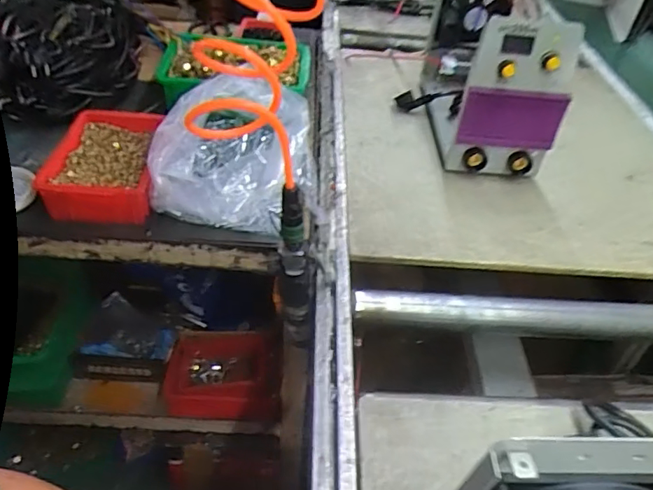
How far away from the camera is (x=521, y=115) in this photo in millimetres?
793

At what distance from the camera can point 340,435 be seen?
1.742ft

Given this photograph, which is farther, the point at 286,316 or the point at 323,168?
the point at 323,168

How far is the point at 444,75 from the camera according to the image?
1.075m

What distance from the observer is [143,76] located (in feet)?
3.457

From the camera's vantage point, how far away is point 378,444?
1.700 feet

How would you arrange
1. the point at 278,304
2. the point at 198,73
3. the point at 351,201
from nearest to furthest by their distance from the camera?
the point at 351,201
the point at 198,73
the point at 278,304

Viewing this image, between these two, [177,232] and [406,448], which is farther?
[177,232]

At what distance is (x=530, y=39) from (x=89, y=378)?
0.922 metres

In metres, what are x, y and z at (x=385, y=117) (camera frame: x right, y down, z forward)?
(0.110, -0.237, 1.007)

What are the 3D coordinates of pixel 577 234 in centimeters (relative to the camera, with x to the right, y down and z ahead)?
(36.8, -1.5, 79.1)

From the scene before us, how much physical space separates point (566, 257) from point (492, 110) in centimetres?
23.7

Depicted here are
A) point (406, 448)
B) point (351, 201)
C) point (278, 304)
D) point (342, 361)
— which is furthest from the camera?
point (278, 304)

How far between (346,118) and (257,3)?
0.504 meters

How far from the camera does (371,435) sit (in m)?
0.526

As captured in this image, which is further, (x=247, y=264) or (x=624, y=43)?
(x=624, y=43)

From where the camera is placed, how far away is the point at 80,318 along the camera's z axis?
1026 millimetres

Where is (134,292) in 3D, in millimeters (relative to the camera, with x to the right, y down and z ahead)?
(-377, 94, 1057)

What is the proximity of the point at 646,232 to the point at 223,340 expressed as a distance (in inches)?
28.16

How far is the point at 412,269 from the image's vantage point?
2.384 feet

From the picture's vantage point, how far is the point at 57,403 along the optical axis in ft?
3.072

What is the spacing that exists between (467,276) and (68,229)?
20.53 inches

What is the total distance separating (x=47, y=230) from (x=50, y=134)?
23.0 cm
